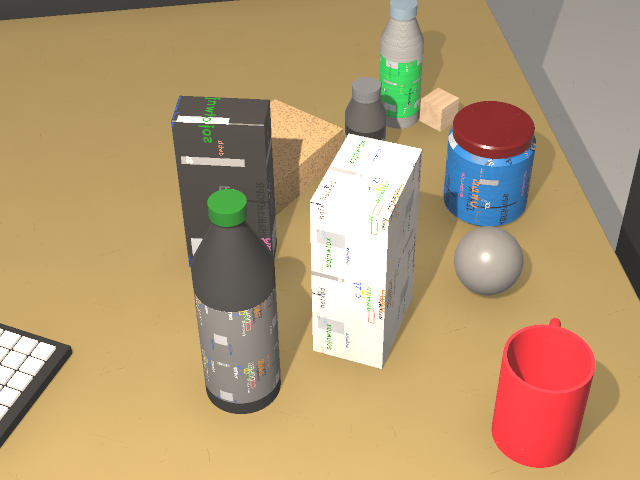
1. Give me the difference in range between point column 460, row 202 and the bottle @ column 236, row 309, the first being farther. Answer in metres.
0.254
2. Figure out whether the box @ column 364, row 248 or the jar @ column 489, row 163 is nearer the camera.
box
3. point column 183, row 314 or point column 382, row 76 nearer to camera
point column 183, row 314
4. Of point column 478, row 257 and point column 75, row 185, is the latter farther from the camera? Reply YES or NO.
YES
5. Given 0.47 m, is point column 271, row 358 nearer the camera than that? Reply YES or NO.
NO
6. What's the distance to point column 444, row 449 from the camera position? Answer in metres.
0.924
